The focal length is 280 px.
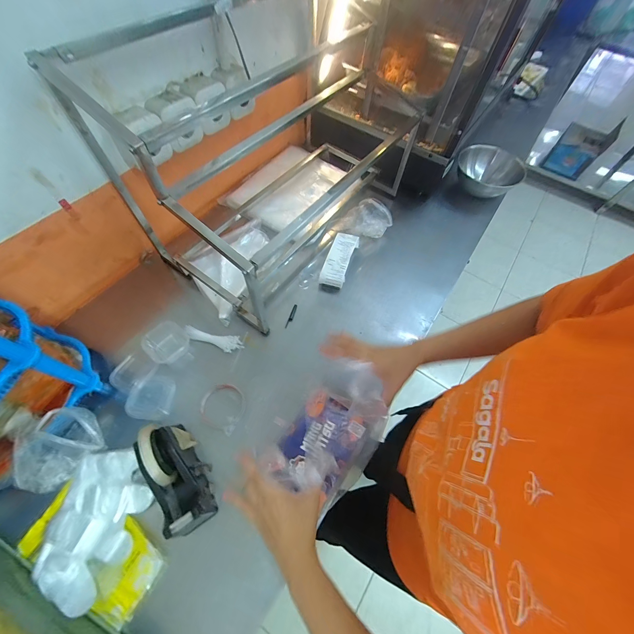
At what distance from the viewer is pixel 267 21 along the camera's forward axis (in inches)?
24.52

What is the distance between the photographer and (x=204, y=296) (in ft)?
2.08

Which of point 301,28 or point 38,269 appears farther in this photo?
point 301,28

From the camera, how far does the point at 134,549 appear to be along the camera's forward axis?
0.41m

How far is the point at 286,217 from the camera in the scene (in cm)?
74.5

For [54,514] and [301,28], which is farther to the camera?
[301,28]

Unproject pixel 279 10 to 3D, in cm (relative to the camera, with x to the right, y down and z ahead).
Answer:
(-8.3, -68.5, 62.4)

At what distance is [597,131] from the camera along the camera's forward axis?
1847 millimetres

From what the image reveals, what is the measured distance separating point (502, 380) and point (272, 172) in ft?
2.77

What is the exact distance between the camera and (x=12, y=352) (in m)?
0.38

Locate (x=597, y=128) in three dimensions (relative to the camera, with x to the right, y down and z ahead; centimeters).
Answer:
(185.6, -124.4, 184.4)

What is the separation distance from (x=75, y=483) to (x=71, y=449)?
5.3 cm

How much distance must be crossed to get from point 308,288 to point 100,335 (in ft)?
1.73

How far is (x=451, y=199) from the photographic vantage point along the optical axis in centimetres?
83.5

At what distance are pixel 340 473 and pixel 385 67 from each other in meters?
1.00

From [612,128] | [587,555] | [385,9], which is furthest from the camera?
[612,128]

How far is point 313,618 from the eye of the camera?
30.1 cm

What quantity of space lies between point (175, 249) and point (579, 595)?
0.83 m

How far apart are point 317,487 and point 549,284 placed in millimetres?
2091

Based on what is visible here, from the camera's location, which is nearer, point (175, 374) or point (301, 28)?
point (175, 374)

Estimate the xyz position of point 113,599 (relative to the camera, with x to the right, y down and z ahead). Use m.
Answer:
(-0.286, 0.398, 0.393)

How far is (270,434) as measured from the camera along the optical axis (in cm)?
51.8

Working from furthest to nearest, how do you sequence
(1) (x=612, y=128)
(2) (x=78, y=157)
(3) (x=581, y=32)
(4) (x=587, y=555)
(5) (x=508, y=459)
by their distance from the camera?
(1) (x=612, y=128) → (3) (x=581, y=32) → (2) (x=78, y=157) → (5) (x=508, y=459) → (4) (x=587, y=555)
